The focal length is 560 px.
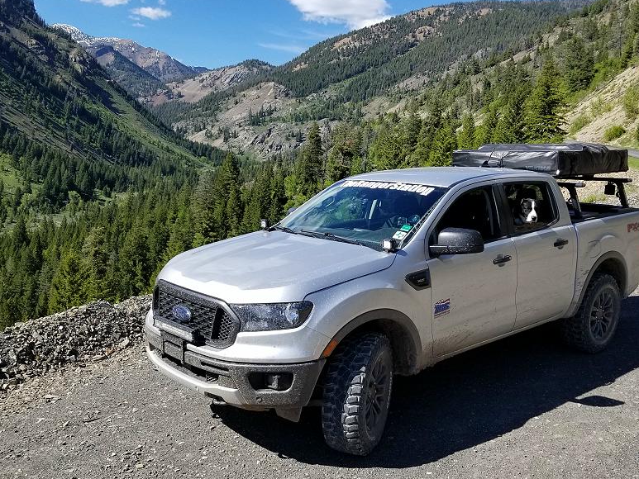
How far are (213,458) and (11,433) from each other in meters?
1.93

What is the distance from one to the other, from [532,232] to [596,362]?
6.56ft

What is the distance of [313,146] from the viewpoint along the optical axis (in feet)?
244

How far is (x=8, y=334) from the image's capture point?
272 inches

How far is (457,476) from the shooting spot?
14.2 feet

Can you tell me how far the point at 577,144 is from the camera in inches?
289

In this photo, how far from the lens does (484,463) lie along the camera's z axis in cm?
452

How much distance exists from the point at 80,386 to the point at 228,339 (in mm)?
2637

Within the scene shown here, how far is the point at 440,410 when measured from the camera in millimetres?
5456

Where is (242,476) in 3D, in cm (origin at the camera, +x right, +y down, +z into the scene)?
(-60, 187, 438)

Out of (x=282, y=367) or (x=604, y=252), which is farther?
(x=604, y=252)

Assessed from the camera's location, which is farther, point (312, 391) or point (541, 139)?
point (541, 139)

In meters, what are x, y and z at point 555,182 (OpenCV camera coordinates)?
(2.77, -0.66, 6.48)

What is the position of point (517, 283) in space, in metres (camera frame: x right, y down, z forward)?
(2.06, 0.46, 5.76)

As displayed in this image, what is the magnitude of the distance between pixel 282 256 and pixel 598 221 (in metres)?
4.18

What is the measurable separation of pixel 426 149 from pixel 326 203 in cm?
6861

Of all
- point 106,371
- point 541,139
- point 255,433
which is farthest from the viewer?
point 541,139

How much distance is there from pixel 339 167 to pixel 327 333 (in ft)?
223

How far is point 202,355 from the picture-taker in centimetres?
445

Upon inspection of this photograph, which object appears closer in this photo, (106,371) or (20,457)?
(20,457)

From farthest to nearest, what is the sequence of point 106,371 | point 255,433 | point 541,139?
point 541,139 → point 106,371 → point 255,433

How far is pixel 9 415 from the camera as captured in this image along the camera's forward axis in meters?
5.37

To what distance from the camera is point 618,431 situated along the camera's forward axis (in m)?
4.97
